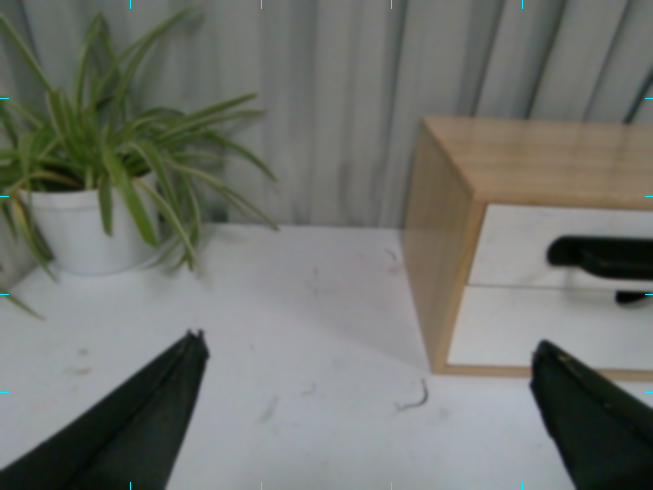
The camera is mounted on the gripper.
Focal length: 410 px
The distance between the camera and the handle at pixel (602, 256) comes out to 12.9 in.
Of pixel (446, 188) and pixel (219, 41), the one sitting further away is pixel (219, 41).
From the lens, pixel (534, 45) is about 21.4 in away.
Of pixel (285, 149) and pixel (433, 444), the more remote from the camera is pixel (285, 149).
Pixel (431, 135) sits 19.2 in from the camera.
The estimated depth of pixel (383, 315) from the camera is 20.3 in.
